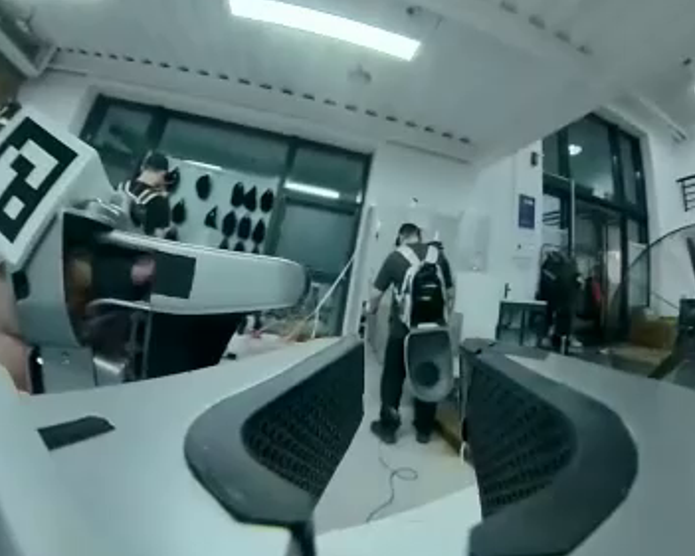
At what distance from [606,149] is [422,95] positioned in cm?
471.4

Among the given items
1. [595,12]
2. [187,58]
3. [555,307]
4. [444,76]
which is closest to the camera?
[595,12]

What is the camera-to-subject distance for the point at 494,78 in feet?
6.22

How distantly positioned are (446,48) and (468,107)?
33.69 inches

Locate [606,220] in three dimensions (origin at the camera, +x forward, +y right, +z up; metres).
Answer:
(4.016, 4.533, 0.761)

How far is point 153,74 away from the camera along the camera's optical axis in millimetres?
2636

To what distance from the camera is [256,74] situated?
257.3 cm

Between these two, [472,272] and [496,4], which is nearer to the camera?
[496,4]

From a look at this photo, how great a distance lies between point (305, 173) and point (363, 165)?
0.70 m

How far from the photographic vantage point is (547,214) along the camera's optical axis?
153.29 inches

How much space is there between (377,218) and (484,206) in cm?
151.7

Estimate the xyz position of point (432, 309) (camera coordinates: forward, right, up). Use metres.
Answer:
(1.959, 0.549, -0.222)

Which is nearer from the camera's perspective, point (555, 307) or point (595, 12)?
point (595, 12)

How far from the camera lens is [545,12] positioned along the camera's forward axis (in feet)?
3.63

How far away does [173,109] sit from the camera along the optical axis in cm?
305.0

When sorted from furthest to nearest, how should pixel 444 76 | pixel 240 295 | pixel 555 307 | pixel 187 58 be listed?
pixel 555 307 > pixel 187 58 > pixel 444 76 > pixel 240 295

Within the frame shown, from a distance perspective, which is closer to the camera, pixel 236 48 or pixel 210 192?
pixel 236 48

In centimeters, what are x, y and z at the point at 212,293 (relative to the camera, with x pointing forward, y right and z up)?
(13.6, -6.0, -0.9)

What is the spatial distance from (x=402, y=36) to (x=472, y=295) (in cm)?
238.3

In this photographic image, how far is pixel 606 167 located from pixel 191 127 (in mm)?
6896

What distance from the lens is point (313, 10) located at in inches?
48.84

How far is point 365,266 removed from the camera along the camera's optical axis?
8.902 ft

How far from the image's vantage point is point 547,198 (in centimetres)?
390.1
